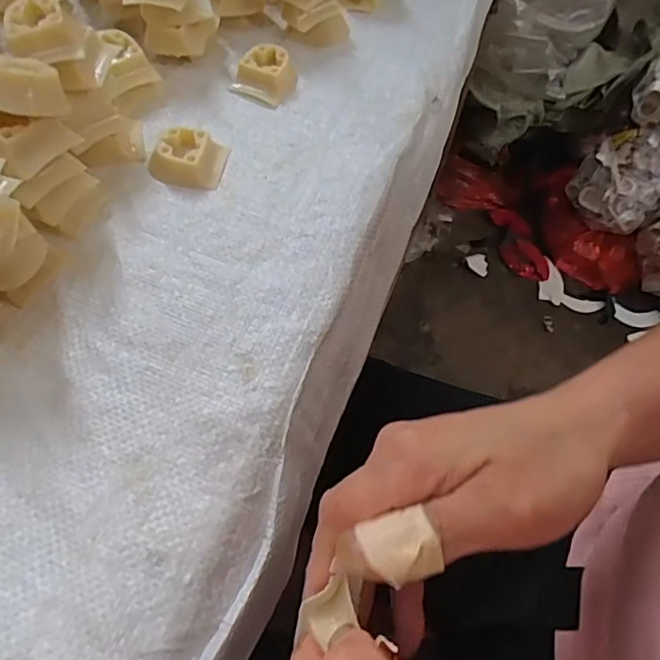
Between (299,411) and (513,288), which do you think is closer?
(299,411)

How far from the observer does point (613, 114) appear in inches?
46.56

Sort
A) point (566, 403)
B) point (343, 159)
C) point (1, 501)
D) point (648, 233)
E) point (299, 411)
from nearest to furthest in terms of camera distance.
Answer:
point (566, 403) → point (1, 501) → point (299, 411) → point (343, 159) → point (648, 233)

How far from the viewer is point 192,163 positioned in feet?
1.09

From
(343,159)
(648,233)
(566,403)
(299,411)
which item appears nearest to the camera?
(566,403)

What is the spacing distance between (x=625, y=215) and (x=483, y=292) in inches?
12.26

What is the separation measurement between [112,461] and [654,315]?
48.28 inches

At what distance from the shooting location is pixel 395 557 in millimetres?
174

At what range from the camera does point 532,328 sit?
1.16 m

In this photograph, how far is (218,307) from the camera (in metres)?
0.30

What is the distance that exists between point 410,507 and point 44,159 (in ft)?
0.81

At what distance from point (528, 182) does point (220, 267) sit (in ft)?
3.75

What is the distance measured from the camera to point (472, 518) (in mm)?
176

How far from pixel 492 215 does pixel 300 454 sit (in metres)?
1.12

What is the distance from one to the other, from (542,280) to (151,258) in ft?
3.47

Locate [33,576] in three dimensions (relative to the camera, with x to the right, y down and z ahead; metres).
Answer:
(-0.118, 0.098, 0.223)

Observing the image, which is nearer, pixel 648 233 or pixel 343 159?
pixel 343 159

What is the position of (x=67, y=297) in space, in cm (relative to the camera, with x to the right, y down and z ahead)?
(-13.9, -1.8, 29.7)

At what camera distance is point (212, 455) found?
254 mm

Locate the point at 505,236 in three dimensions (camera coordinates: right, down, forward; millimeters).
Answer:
(395, -212, 1262)

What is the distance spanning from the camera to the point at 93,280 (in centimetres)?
30.4

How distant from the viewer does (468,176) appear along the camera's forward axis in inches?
49.72

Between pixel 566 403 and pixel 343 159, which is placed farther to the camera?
pixel 343 159
